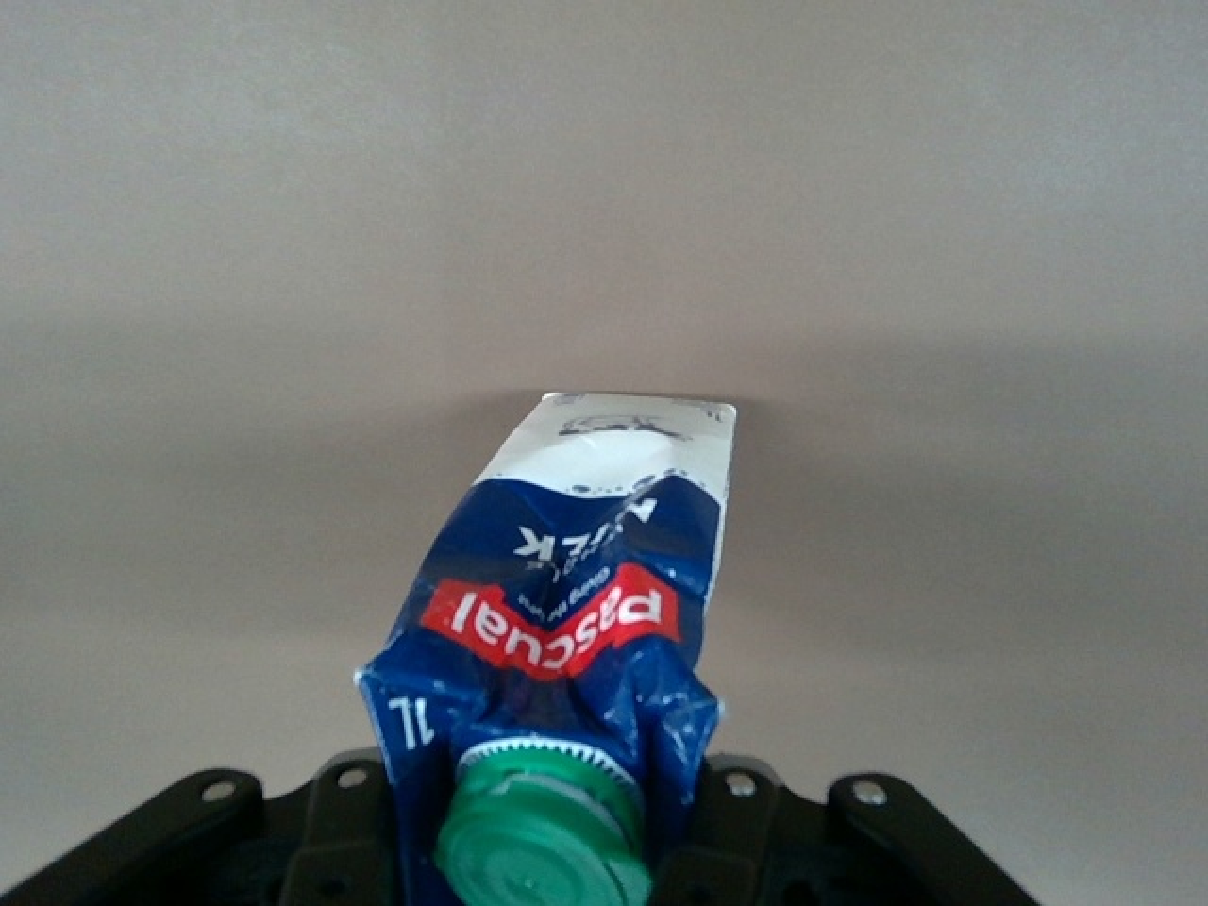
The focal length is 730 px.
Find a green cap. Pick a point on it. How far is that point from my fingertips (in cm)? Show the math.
Where the fingertips would meet: at (560, 721), depth ≈ 16.4 cm
Green cap: at (542, 831), depth ≈ 9.6 cm
Ahead = object depth - fingertip depth = 9.6 - 16.4 = -6.8 cm
Right of the fingertips ≈ 0.2 cm
Down from the fingertips ≈ -1.0 cm
Total distance = √(ahead² + right² + down²) = √((-6.8)² + 0.2² + (-1.0)²) = 6.9 cm
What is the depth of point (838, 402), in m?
0.31
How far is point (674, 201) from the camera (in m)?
0.29
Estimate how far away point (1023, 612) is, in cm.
33.8
